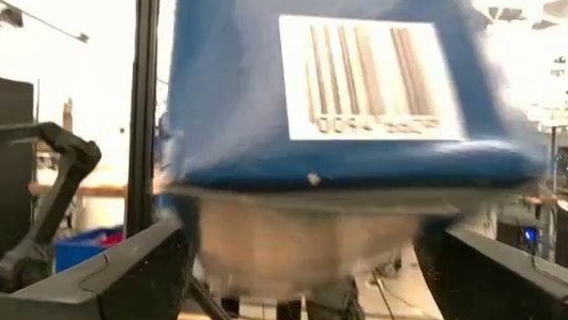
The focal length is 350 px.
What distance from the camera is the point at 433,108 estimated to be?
0.218 feet

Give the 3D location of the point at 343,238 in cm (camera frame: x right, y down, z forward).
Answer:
(1.4, 1.8, 8.0)

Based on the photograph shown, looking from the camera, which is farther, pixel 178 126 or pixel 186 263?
pixel 186 263

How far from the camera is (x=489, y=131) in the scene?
6.5cm

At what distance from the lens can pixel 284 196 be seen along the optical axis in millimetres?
62

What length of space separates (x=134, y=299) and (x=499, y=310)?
0.08 meters

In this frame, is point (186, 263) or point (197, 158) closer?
point (197, 158)

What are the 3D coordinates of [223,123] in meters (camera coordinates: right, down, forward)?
(-0.011, -0.007, 0.063)

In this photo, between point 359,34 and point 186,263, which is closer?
point 359,34

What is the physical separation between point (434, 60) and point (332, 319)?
1.780 ft

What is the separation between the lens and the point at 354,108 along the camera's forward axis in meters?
0.07

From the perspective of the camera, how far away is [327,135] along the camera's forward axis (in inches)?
2.46

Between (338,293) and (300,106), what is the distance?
0.53 meters

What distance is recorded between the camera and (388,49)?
7.1cm

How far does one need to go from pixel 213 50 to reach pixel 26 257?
0.78 meters

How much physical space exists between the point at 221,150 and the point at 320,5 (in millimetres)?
38

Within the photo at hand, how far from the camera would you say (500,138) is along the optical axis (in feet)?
0.21

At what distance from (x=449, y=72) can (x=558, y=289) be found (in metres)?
0.04

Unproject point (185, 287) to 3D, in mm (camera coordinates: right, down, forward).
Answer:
(-28, 37, 98)

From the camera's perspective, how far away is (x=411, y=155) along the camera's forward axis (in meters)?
0.06

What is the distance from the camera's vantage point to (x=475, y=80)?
0.07 metres
